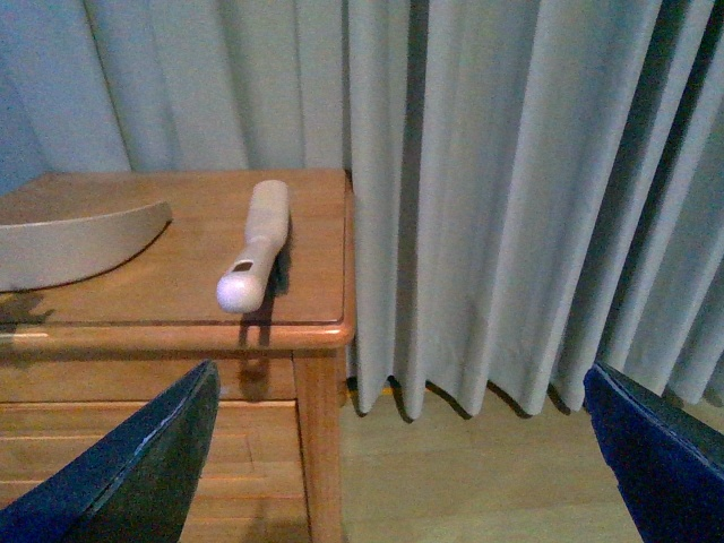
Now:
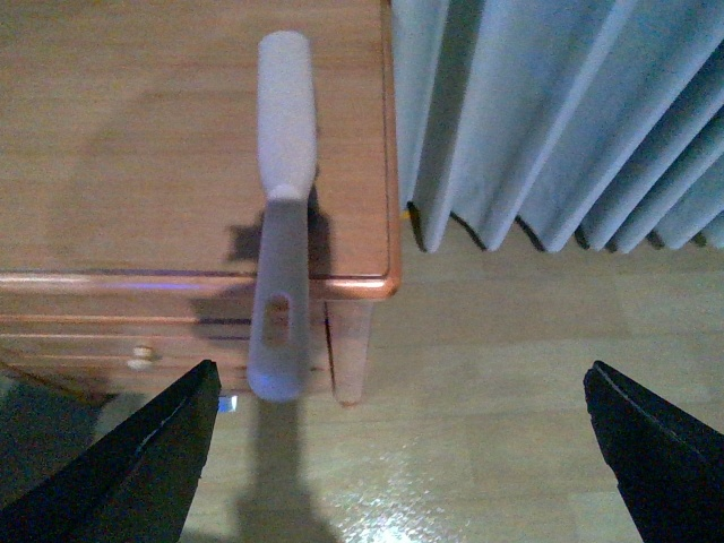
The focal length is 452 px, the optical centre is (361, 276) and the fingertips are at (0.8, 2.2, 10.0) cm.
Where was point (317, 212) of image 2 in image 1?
[288, 288]
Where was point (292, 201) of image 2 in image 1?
[263, 241]
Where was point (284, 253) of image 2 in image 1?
[253, 255]
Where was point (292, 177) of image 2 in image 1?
[265, 232]
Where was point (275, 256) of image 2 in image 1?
[246, 255]
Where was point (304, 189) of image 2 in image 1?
[273, 239]
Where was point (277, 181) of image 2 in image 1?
[255, 235]
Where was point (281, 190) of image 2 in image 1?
[256, 237]
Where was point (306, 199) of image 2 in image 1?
[274, 245]
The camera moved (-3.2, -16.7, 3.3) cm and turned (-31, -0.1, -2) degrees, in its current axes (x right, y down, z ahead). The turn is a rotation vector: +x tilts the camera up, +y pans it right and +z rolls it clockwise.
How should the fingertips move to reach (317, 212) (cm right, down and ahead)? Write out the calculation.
Same point in image 1: (288, 288)
Lens distortion: small
Corrected for the turn = (288, 288) rotated by (31, 0.1, 2) degrees = (282, 17)
Shift in y = 17 - 212 = -195 px
Pixels from centre = 17 - 276 = -259 px
Depth = (focal length * move down - pixels from centre * move ahead) / shift = (452 * (-16.7) - (-259) * 3.3) / (-195) = (-7548.4 - (-854.7)) / (-195) = -6693.7 / (-195) = 34.3 cm
Right of the camera = (x - centre x) * depth / focal length = (317 - 361) * 34.3 / 452 = -3.3 cm
Down from the camera = (y - centre y) * depth / focal length = (212 - 276) * 34.3 / 452 = -4.9 cm
From the fingertips = (right, down, depth) - fingertips = (-3.3, -4.9, 34.3) - (0.8, 2.2, 10.0) = (-4.1, -7.1, 24.3) cm
Between the fingers? no
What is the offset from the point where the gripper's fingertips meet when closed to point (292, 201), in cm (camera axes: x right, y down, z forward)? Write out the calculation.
Same point in image 1: (263, 241)
Lens distortion: small
Corrected for the turn = (263, 241) rotated by (31, 0.1, 2) degrees = (248, -50)
Shift in y = -50 - 201 = -251 px
Pixels from centre = -50 - 276 = -326 px
Depth = (focal length * move down - pixels from centre * move ahead) / shift = (452 * (-16.7) - (-326) * 3.3) / (-251) = (-7548.4 - (-1075.8)) / (-251) = -6472.6 / (-251) = 25.8 cm
Right of the camera = (x - centre x) * depth / focal length = (292 - 361) * 25.8 / 452 = -3.9 cm
Down from the camera = (y - centre y) * depth / focal length = (201 - 276) * 25.8 / 452 = -4.3 cm
From the fingertips = (right, down, depth) - fingertips = (-3.9, -4.3, 25.8) - (0.8, 2.2, 10.0) = (-4.7, -6.5, 15.8) cm
Between the fingers? no
